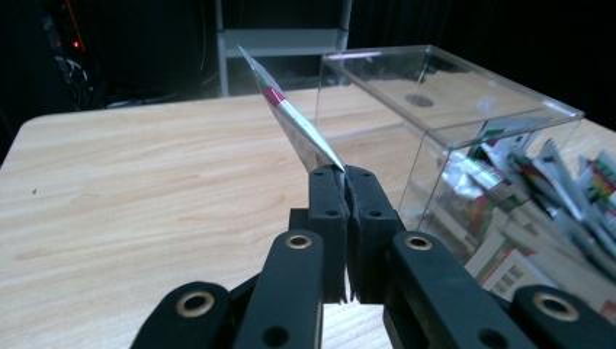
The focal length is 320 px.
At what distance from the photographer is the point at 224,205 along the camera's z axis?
0.979ft

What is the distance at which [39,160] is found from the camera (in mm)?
324

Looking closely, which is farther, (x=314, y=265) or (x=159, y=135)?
(x=159, y=135)

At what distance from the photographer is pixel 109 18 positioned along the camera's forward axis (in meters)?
1.34

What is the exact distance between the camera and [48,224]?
0.862 feet

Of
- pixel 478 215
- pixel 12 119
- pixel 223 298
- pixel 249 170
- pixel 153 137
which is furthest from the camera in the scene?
pixel 12 119

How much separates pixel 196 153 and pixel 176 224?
0.355 feet

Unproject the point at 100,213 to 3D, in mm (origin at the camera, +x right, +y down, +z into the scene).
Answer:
(-184, 34, 278)

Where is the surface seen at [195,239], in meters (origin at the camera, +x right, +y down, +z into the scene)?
(-0.095, 0.054, 0.264)

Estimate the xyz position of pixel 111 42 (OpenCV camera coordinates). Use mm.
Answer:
(-887, -593, 1407)

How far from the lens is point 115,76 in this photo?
151.8 cm

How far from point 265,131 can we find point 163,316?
1.197ft

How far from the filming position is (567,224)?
161 mm

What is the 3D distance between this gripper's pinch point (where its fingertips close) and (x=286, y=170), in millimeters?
236

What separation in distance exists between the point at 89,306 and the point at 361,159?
24.3 cm

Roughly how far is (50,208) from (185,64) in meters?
1.33

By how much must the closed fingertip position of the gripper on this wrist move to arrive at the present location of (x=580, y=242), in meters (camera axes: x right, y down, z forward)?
(0.126, 0.026, 0.042)

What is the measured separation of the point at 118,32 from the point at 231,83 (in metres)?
0.59

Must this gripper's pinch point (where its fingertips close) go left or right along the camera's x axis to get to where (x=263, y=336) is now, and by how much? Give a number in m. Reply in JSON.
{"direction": "left", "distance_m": 0.016}

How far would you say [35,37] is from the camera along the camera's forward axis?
956 millimetres

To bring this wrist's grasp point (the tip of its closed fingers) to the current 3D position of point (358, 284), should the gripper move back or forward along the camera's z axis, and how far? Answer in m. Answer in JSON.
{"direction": "back", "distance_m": 0.031}

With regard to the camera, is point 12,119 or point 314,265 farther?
point 12,119

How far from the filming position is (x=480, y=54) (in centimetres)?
130.6

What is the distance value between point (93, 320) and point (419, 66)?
403 millimetres

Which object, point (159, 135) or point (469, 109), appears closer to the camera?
point (469, 109)

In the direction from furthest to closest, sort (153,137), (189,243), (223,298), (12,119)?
(12,119), (153,137), (189,243), (223,298)

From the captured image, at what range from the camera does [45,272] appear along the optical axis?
22.9 centimetres
